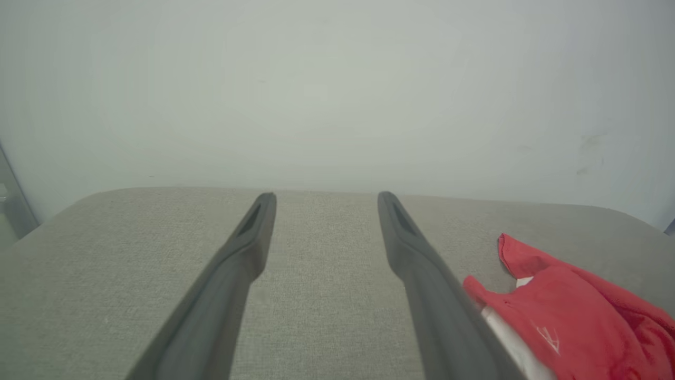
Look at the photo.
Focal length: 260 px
Question: Which is more close to camera, the point at [66, 155] or the point at [285, 201]?
Answer: point at [285, 201]

Question: how far away is the point at [161, 202] from the camera in this shot
Measure in centimetres.
Answer: 40.1

Question: How do the point at [293, 124] and the point at [258, 347] compare, which is closer to the camera?
Answer: point at [258, 347]

Question: Has the point at [246, 142] got more than 24 centimeters of space between it and the camera? (yes/no)
Answer: yes

Question: Depth to the point at [182, 167], please. Measure in centimetres.
Answer: 59.8

Question: Distance of the point at [161, 202] relative to the point at [285, 201] in centimetres?
Answer: 19.3

Question: If you stretched a string from the point at [182, 167] straight to the point at [293, 124], how long would it be in centimetres?
Answer: 28.1

